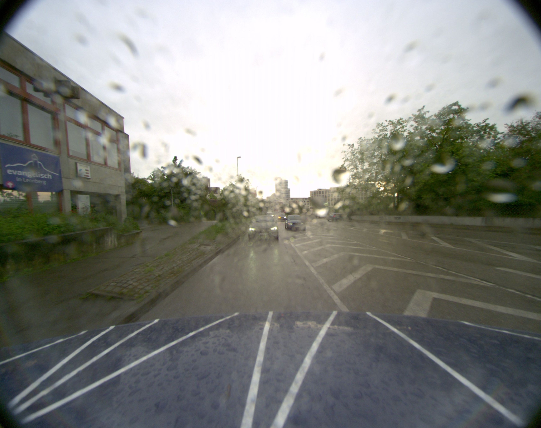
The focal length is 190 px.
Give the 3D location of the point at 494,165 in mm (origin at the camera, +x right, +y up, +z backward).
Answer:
(17798, 4035, -15129)

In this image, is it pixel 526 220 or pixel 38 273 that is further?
pixel 526 220

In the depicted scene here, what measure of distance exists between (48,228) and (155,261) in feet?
9.60

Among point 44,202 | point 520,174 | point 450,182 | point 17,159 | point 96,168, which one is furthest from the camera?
point 450,182

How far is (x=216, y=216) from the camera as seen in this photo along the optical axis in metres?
48.4

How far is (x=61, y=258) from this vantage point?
5.35 meters

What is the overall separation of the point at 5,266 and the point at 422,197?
3014 centimetres

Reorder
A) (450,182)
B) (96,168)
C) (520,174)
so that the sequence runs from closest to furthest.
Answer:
(96,168), (520,174), (450,182)

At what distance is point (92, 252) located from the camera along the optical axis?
646cm

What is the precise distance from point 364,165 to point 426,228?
21.1 m

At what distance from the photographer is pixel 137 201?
1148 inches

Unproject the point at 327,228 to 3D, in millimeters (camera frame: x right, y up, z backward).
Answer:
(5692, -1238, -19468)

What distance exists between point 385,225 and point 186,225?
21.5 metres

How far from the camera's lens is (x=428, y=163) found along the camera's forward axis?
19.2 m

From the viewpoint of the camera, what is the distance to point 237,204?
20.0 m

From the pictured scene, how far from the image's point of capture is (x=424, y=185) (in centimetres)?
2004

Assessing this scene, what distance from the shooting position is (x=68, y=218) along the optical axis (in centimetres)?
684

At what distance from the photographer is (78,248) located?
19.4 ft

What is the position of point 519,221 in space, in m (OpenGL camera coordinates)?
(16.57, -0.34, -12.68)

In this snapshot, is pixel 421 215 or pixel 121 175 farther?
pixel 421 215

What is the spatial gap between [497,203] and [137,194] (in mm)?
40709

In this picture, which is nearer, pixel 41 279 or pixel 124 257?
pixel 41 279

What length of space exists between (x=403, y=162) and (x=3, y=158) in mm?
29230
